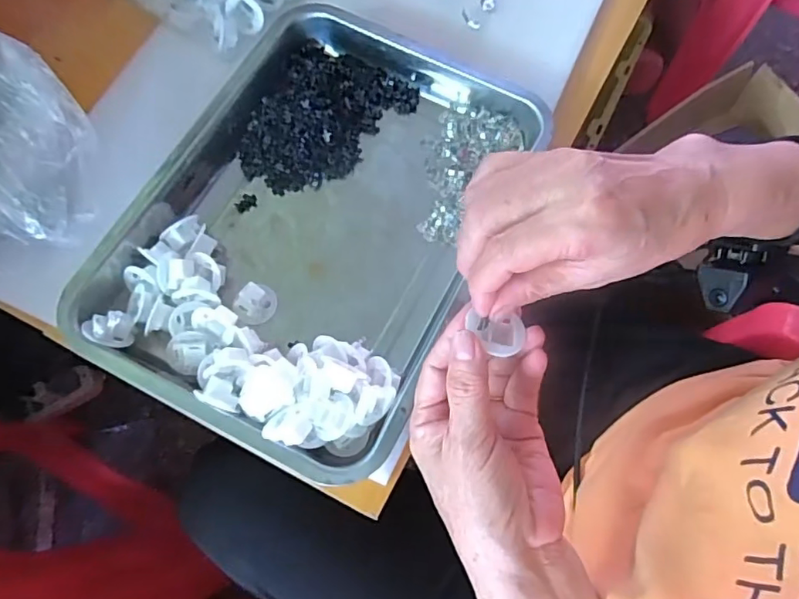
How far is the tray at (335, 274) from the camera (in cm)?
44.6
